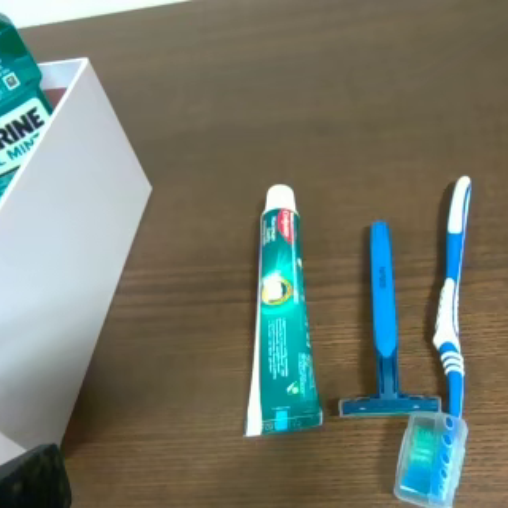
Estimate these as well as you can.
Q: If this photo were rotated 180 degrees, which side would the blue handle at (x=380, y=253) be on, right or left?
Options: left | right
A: left
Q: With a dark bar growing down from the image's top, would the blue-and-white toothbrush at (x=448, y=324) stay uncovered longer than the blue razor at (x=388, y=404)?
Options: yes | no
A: no
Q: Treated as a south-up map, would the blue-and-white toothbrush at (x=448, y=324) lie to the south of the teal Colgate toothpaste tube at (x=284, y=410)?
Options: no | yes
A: yes
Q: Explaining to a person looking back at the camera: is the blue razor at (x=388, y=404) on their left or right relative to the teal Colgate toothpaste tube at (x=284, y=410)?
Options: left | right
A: left
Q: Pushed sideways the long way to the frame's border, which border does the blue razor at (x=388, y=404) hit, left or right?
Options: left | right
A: left
